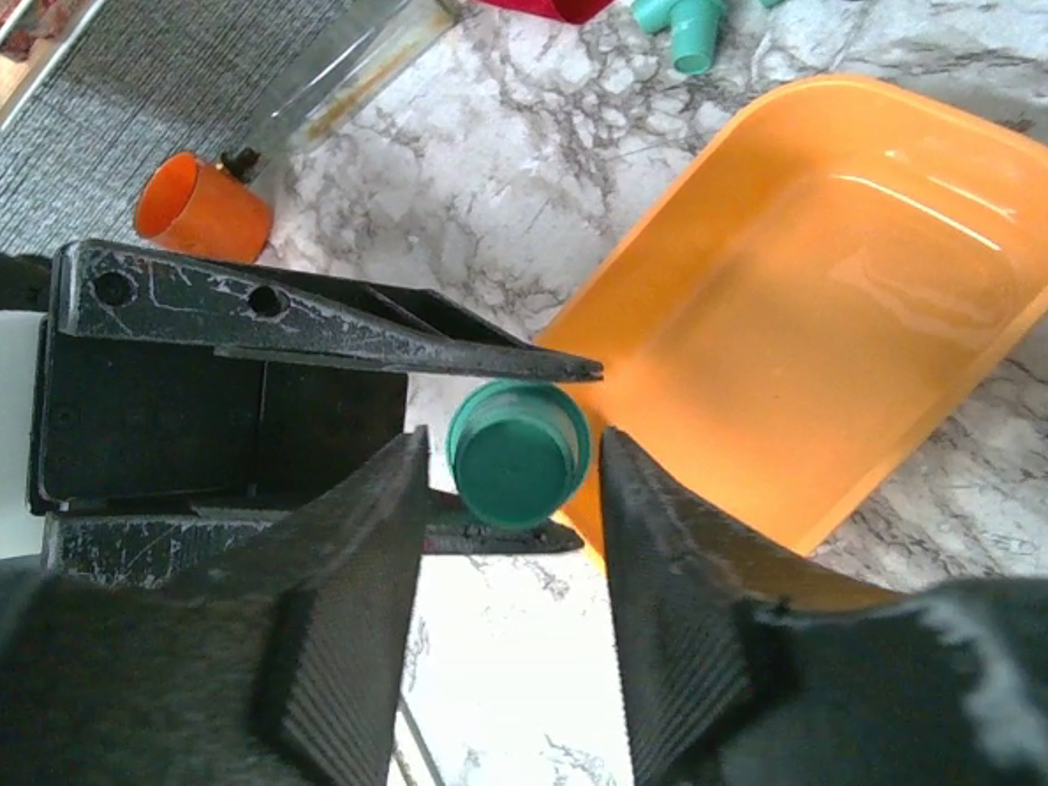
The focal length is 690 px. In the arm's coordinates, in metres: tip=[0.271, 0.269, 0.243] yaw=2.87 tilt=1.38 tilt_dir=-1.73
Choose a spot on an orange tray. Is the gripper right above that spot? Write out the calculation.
Orange tray: pixel (862, 244)
Going straight down, the gripper lands at: (496, 450)
Error right in the image: about 0.080 m
Error up in the image: about 0.160 m
Image right, in the arm's axes = (cos(yaw), sin(yaw)) = (cos(2.87), sin(2.87)) = (-0.963, 0.268)
Image up, in the arm's axes = (-sin(yaw), cos(yaw)) = (-0.268, -0.963)
Move = error right * image right + error up * image up = 0.080 * (-0.963, 0.268) + 0.160 * (-0.268, -0.963) = (-0.120, -0.133) m
Goal = tip + move = (0.271, 0.269) + (-0.120, -0.133) = (0.151, 0.136) m
Length of the move = sqrt((-0.120)^2 + (-0.133)^2) = 0.179 m
Lined up (within 0.02 m)? 0.179 >= 0.02, so no
